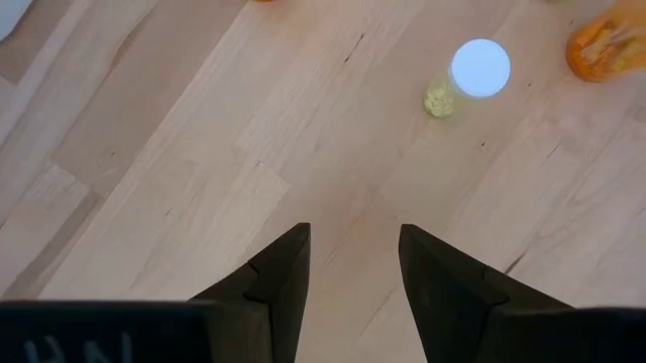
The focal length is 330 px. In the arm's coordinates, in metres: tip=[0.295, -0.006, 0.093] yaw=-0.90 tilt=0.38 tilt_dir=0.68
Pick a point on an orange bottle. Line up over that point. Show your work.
Orange bottle: pixel (607, 44)
Going straight down, the gripper lands at: (342, 219)
Gap right in the picture ~ 0.158 m
Gap up in the picture ~ 0.106 m
Picture right, in the arm's axes = (cos(yaw), sin(yaw)) = (cos(-0.90), sin(-0.90)) = (0.622, -0.783)
Picture up, in the arm's axes = (-sin(yaw), cos(yaw)) = (0.783, 0.622)
Move = gap right * picture right + gap up * picture up = 0.158 * (0.622, -0.783) + 0.106 * (0.783, 0.622) = (0.181, -0.058) m
Goal = tip + move = (0.295, -0.006) + (0.181, -0.058) = (0.476, -0.064) m
Length of the move = sqrt(0.181**2 + (-0.058)**2) = 0.190 m
Lined up already (within 0.02 m)? 0.190 >= 0.02, so no
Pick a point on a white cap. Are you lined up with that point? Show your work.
White cap: pixel (480, 65)
Going straight down, the gripper lands at: (342, 219)
Gap right in the picture ~ 0.060 m
Gap up in the picture ~ 0.075 m
Picture right, in the arm's axes = (cos(yaw), sin(yaw)) = (cos(-0.90), sin(-0.90)) = (0.622, -0.783)
Picture up, in the arm's axes = (-sin(yaw), cos(yaw)) = (0.783, 0.622)
Move = gap right * picture right + gap up * picture up = 0.060 * (0.622, -0.783) + 0.075 * (0.783, 0.622) = (0.096, 0.000) m
Goal = tip + move = (0.295, -0.006) + (0.096, 0.000) = (0.391, -0.006) m
Length of the move = sqrt(0.096**2 + 0.000**2) = 0.096 m
Lined up (within 0.02 m)? 0.096 >= 0.02, so no
